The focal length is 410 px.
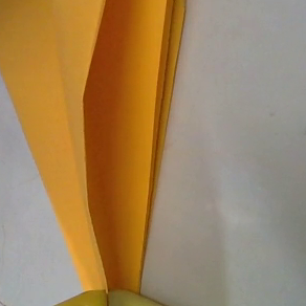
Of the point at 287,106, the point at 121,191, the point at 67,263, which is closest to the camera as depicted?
the point at 287,106

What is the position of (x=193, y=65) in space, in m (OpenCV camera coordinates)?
(0.007, -0.015, 0.074)

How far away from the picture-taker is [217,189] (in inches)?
2.92

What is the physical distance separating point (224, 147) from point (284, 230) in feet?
0.054

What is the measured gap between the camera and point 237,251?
0.073m

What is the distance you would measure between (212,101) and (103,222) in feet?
0.121

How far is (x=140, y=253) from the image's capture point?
86mm

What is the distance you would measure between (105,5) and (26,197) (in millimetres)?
64

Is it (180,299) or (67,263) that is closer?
(180,299)

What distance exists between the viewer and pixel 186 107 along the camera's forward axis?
0.250 ft

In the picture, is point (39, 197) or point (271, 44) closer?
point (271, 44)

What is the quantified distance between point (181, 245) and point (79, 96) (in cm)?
4.1

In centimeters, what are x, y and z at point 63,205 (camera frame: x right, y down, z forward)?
(-2.4, 1.4, 10.6)

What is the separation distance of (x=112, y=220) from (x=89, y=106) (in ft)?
0.083

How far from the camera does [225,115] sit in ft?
0.234

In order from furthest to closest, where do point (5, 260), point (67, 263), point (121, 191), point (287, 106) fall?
1. point (5, 260)
2. point (67, 263)
3. point (121, 191)
4. point (287, 106)

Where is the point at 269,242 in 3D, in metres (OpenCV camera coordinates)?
(0.019, 0.015, 0.069)

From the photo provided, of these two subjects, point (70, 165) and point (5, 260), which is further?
point (5, 260)

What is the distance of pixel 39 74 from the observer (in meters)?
0.106

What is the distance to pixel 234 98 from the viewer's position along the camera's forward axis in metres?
0.070

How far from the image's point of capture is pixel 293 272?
0.066m

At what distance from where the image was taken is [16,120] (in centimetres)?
11.8
